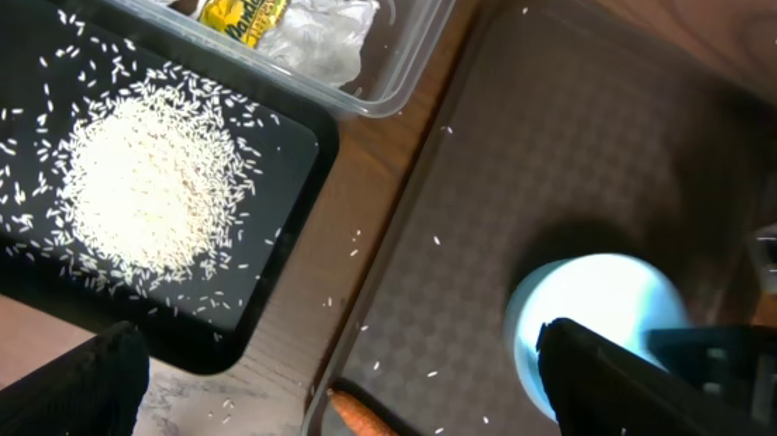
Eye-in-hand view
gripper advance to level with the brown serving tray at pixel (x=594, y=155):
26.7 cm
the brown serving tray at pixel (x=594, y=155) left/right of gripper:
right
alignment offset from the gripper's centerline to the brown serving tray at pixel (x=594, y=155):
right: 20.5 cm; down: 6.8 cm
